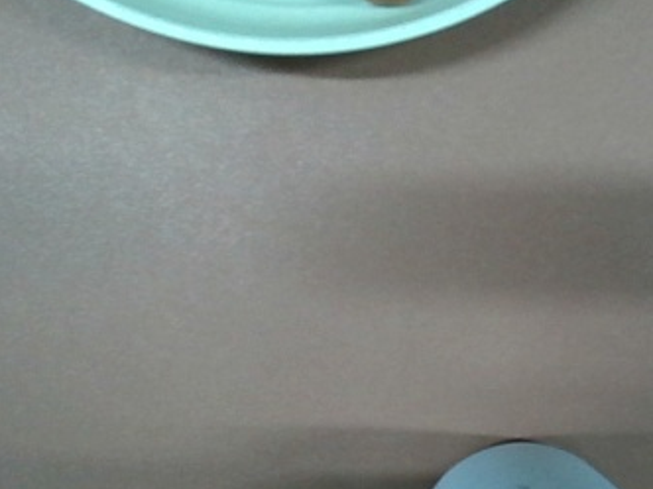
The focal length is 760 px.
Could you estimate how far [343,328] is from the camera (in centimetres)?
20.4

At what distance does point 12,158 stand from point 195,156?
4.7 centimetres

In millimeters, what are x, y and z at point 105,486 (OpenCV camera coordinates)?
(-61, 67, 216)

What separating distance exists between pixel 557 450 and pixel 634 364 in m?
0.03

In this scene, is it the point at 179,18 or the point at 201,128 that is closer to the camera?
the point at 179,18

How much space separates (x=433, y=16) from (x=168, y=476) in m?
0.14

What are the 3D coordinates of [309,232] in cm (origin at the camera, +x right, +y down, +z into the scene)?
(-0.4, -0.3, 20.3)

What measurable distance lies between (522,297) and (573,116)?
0.158 feet

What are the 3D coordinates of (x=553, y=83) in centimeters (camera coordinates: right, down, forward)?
(5.8, -4.1, 19.3)

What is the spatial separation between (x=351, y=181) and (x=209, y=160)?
0.04m

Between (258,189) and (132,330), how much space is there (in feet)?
0.17

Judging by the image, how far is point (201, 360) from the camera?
8.24 inches

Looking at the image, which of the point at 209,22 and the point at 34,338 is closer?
the point at 209,22

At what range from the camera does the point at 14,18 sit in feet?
0.69

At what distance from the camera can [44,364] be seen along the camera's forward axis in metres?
0.21

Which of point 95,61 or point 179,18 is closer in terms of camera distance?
point 179,18

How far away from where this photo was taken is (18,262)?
0.701 ft

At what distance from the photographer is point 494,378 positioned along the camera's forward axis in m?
0.20

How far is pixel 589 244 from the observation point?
194 millimetres

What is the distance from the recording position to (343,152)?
20.1cm

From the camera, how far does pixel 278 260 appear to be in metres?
0.20
